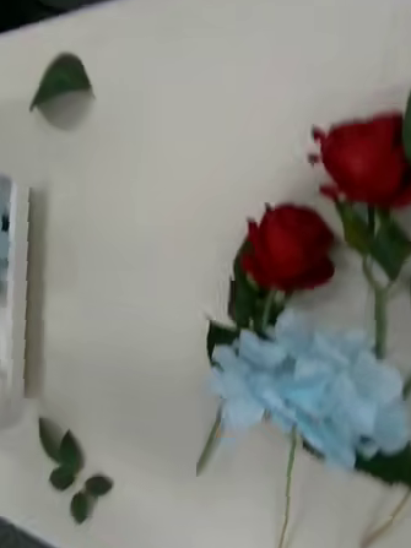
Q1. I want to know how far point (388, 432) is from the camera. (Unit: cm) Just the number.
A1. 34.6

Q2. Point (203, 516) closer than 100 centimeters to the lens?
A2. Yep.

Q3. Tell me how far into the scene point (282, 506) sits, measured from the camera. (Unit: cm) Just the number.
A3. 46.8

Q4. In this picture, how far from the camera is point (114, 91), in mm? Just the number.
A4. 581

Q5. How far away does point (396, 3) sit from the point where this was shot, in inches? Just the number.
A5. 16.1

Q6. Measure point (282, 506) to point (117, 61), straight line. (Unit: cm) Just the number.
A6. 52.3

